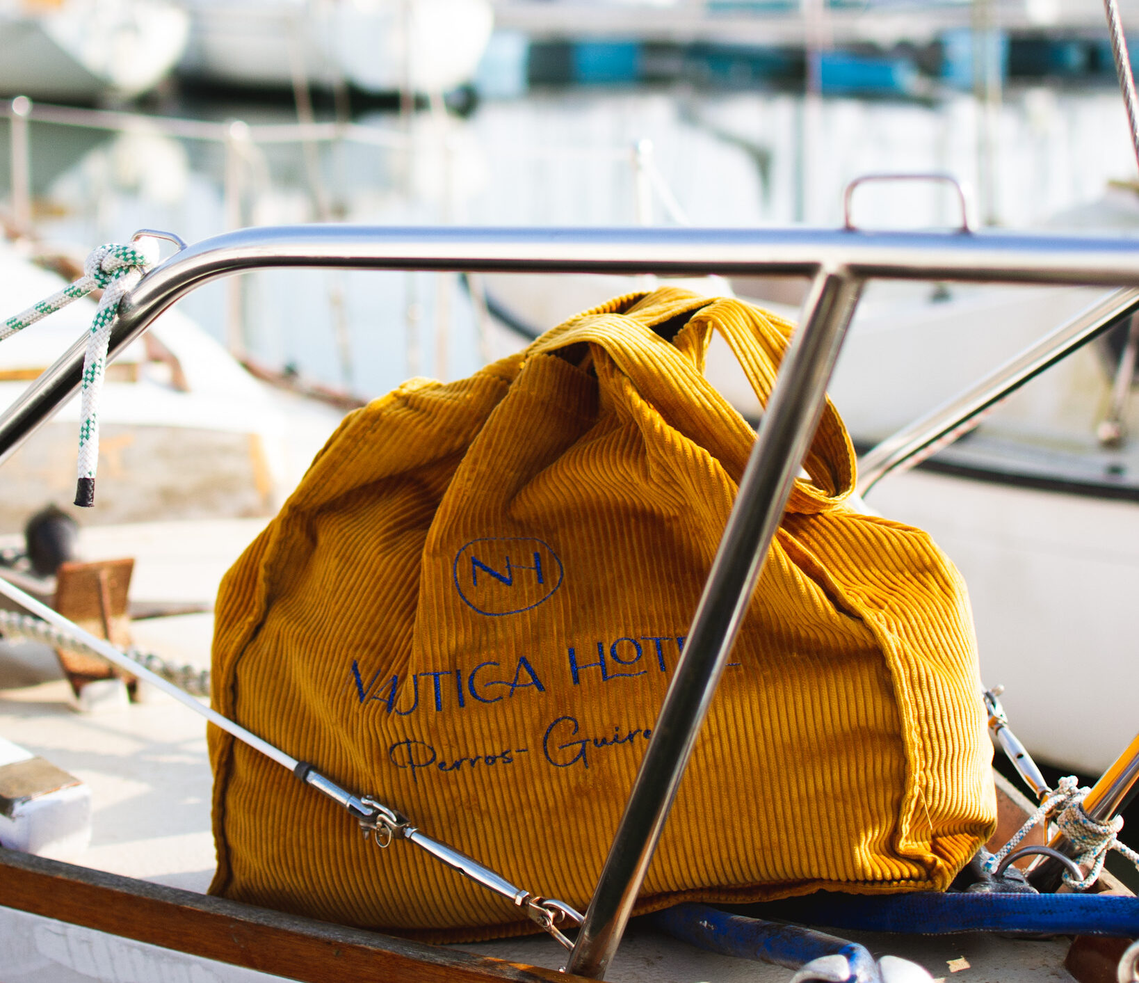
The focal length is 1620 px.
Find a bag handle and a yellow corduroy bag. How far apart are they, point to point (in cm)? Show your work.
Bag handle: at (694, 391), depth ≈ 96.9 cm
Yellow corduroy bag: at (569, 647), depth ≈ 100.9 cm
Offset in the image plane ≈ 17.4 cm
Depth offset = 100.9 - 96.9 = 4.0 cm
Distance = sqrt(offset in the image plane^2 + depth offset^2) = sqrt(17.4^2 + 4.0^2) = 17.9 cm
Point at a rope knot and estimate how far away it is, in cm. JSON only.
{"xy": [114, 262], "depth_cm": 100.0}
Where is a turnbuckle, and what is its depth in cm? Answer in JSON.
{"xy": [467, 866], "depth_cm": 100.0}
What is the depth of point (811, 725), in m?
0.979
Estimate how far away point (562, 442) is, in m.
1.053
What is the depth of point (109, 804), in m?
1.320
